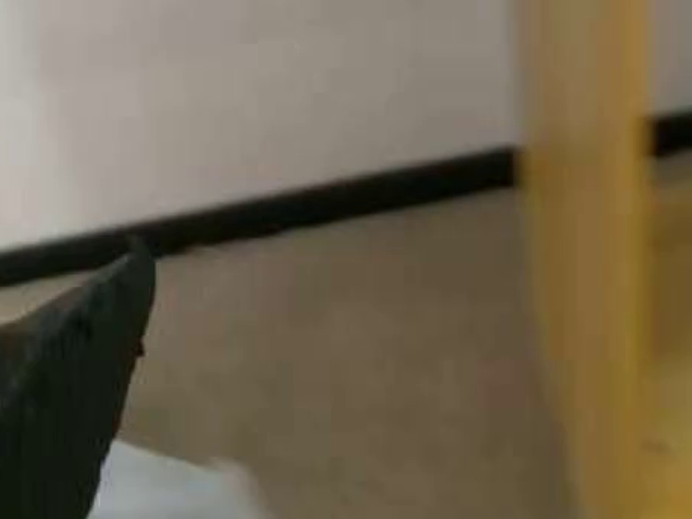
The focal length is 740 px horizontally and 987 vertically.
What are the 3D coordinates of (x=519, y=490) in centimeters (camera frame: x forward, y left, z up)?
(69.0, -16.7, -16.6)

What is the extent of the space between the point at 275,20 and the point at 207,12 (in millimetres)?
93

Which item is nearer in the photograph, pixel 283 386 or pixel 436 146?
pixel 283 386

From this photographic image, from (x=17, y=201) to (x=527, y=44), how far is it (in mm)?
819

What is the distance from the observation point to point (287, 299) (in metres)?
1.012

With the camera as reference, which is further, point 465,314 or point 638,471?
point 465,314

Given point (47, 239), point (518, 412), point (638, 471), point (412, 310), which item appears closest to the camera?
point (638, 471)

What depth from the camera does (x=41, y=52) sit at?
3.463 feet

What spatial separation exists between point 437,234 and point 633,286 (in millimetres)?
619

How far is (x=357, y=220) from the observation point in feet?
3.669

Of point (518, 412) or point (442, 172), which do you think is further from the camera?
point (442, 172)

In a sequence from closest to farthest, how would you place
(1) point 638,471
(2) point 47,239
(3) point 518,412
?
(1) point 638,471
(3) point 518,412
(2) point 47,239

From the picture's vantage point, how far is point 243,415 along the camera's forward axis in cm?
86.5

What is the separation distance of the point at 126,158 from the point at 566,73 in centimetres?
76.7

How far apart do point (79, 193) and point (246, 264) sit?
10.48 inches

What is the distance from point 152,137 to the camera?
1.097 meters

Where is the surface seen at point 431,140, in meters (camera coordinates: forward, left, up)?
(1.085, -0.128, 0.132)

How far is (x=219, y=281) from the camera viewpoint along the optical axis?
3.534 ft

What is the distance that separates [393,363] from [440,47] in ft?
1.194

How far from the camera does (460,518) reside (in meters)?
0.683

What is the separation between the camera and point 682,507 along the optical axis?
20.13 inches

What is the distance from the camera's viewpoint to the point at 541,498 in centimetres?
67.8

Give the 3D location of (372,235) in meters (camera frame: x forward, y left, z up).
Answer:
(1.081, -0.041, 0.025)
